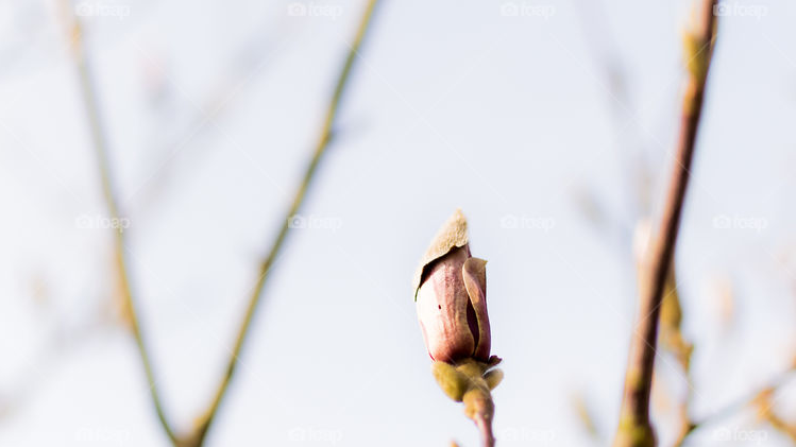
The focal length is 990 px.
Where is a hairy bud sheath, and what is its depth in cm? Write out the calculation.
Position in the image: (453, 297)
Endpoints: (454, 212), (457, 361)
Apparent size = √((457 - 454)² + (361 - 212)²) = 149 px
Actual size ≈ 3.9 cm
Distance from the camera = focal length · actual size / apparent size = 990 · 3.9 / 149 = 25.9 cm
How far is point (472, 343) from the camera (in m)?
0.264
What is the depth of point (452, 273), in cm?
25.6
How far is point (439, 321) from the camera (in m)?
0.261
